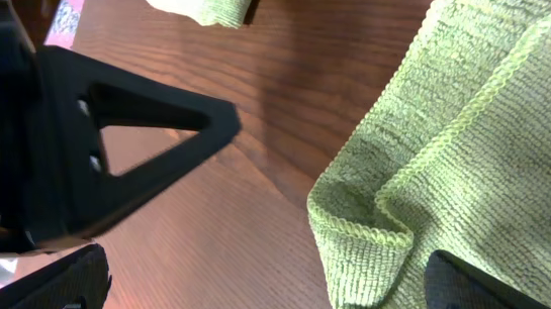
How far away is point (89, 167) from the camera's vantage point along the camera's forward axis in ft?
0.36

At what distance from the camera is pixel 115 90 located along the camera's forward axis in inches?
5.00

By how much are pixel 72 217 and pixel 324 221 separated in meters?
0.09

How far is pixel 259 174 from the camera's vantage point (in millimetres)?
220

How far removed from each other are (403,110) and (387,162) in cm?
2.1

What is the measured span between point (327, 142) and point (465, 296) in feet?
0.39

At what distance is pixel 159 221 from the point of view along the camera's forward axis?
0.30 meters

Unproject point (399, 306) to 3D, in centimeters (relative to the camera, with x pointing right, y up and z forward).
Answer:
(4.7, -5.8, 12.5)

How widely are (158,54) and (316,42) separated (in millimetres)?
210

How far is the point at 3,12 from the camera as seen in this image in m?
0.12

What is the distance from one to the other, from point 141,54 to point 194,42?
4.40 inches

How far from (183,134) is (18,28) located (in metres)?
0.18

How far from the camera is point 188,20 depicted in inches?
12.29

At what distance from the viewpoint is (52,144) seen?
0.338 ft

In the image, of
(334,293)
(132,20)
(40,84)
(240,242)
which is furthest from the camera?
(132,20)

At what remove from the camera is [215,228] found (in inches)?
9.52

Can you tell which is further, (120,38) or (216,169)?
(120,38)

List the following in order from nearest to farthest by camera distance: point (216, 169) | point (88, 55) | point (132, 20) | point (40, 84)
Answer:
point (40, 84)
point (216, 169)
point (132, 20)
point (88, 55)

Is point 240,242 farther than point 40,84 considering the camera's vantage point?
Yes

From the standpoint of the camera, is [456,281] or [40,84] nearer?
[456,281]

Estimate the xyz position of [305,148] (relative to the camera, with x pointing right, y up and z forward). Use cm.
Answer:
(1.8, 0.3, 19.8)

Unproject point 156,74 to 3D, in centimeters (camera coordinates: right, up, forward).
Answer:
(-12.7, 8.5, 34.2)

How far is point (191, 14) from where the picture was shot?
25.5 cm
